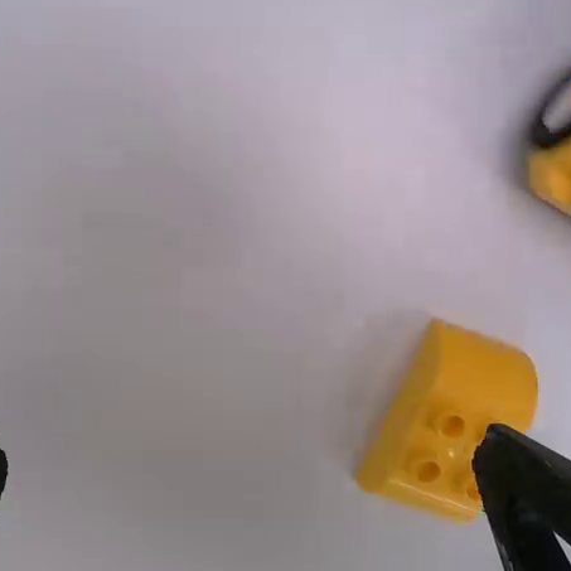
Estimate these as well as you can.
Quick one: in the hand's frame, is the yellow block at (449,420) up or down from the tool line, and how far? 2.8 centimeters down.
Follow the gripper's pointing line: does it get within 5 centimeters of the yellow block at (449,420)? No.
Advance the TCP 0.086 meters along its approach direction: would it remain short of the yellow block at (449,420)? No.
